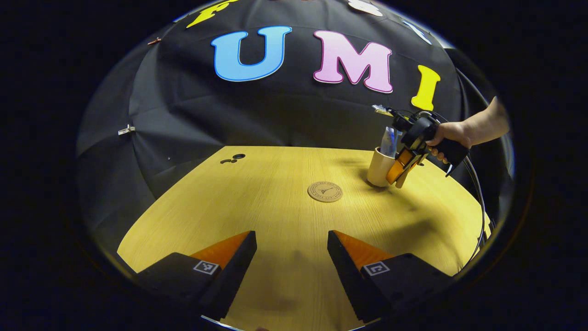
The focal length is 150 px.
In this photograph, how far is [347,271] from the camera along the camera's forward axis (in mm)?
79

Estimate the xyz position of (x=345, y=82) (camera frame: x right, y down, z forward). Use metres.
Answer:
(0.205, -0.379, 0.451)

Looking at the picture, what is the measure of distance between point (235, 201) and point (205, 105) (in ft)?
1.556

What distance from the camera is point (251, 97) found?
488 mm

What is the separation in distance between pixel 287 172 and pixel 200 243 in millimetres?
330

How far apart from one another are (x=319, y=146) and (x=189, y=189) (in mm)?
539

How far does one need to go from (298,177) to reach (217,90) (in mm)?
497

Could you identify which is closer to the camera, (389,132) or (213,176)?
(389,132)

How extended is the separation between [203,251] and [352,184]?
39.2cm

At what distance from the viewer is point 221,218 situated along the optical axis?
265 mm

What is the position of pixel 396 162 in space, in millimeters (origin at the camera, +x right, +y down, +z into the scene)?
(264, -21, 309)

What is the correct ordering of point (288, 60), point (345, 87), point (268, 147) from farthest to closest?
point (268, 147) > point (345, 87) > point (288, 60)

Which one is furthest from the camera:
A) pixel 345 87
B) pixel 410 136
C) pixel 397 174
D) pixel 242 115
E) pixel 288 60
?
pixel 242 115

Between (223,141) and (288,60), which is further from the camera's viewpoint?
(223,141)

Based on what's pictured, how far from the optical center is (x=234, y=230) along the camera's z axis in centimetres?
24.0

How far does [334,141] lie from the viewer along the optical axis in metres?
0.623

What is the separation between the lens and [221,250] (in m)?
0.097

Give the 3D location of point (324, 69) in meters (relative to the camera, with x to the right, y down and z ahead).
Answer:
(0.118, -0.420, 0.419)

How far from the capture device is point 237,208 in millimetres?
298

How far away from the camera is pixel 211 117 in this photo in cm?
52.0

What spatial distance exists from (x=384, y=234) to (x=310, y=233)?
14.9cm

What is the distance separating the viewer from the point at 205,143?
1.903ft

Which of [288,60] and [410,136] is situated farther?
[288,60]
